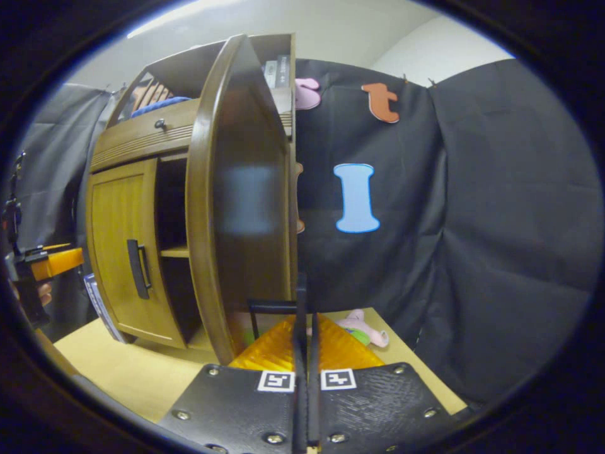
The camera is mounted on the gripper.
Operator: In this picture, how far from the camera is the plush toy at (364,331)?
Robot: 49.1 cm
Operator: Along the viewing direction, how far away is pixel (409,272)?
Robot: 87.0 cm
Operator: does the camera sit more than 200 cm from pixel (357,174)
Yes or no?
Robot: no
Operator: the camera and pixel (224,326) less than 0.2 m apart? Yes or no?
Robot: yes
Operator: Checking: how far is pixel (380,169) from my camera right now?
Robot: 81.1 cm
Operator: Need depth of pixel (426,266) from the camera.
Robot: 87.6 cm
